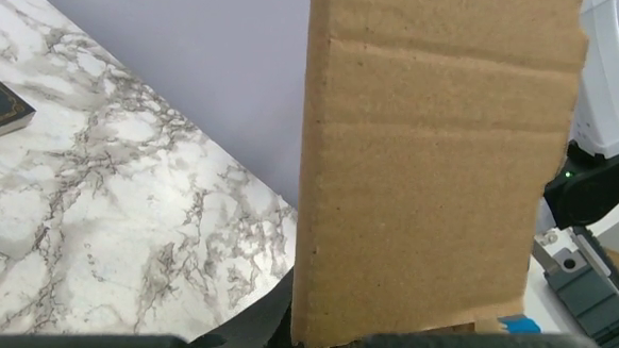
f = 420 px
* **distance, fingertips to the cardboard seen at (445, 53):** 9.3cm
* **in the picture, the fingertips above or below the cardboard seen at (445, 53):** Below
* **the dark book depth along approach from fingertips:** 25.3cm
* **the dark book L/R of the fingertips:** Left
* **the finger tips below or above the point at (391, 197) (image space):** Below
